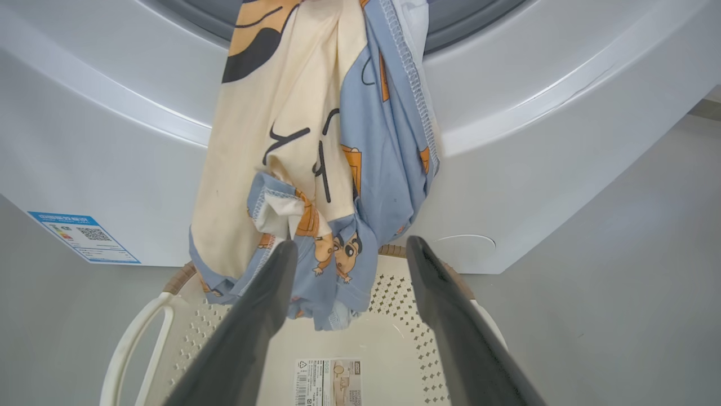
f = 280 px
<question>hey which is further back, pixel (250,297) or pixel (415,16)</question>
<answer>Pixel (415,16)</answer>
<question>Checking: how far is pixel (415,16) from pixel (265,305) in centimetres?</question>
<answer>17.6 cm</answer>
<question>Is pixel (394,78) in excess of 7 cm from the lens? Return a boolean.</question>
<answer>True</answer>
<question>I'd like the distance from the camera to pixel (450,110). Measure in centimetres.</question>
<answer>21.9 cm</answer>
<question>For this image, determine the depth of pixel (265,305). Measure in centimetres.</question>
<answer>7.5 cm</answer>
<question>What's nearer the camera in this picture, pixel (315,167) or pixel (308,325)?</question>
<answer>Pixel (315,167)</answer>
